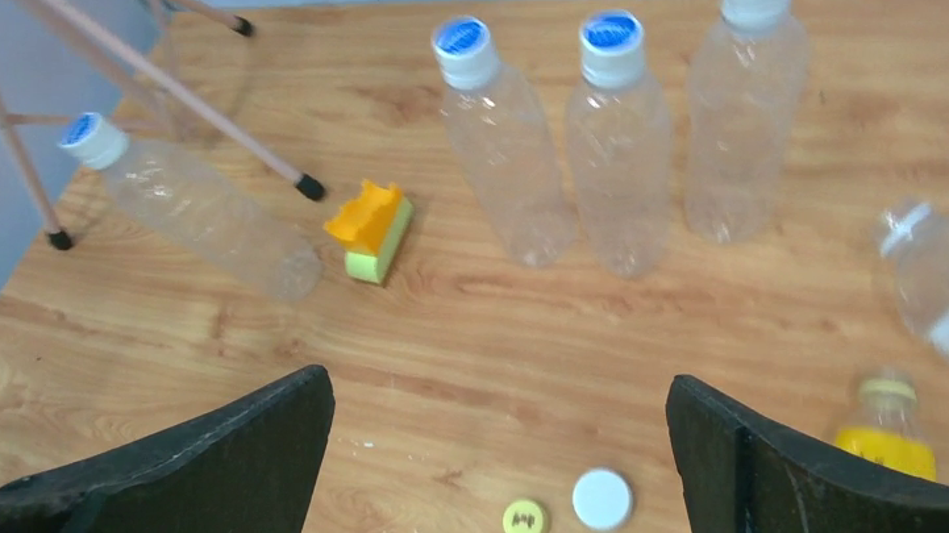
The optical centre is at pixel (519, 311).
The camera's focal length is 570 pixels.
How is the yellow bottle positioned relative to the camera? Give its x, y, z in inches, where the axes are x forward, y right, z up. (12.9, 8.3, -2.9)
